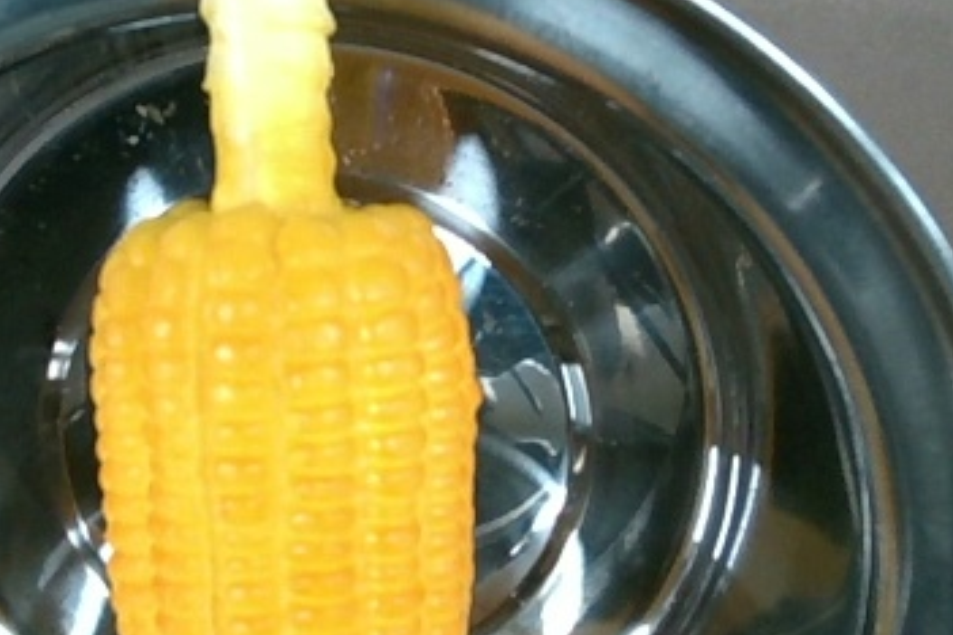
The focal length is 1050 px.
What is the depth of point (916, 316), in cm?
15.1
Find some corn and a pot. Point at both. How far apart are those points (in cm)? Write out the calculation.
Corn: at (289, 554), depth ~ 12.4 cm
Pot: at (856, 584), depth ~ 18.1 cm
Offset in the image plane ~ 9.5 cm
Depth offset = 18.1 - 12.4 = 5.7 cm
Total distance = sqrt(offset in the image plane**2 + depth offset**2) = sqrt(9.5**2 + 5.7**2) = 11.1 cm
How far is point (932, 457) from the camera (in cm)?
15.8
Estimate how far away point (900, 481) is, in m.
0.164
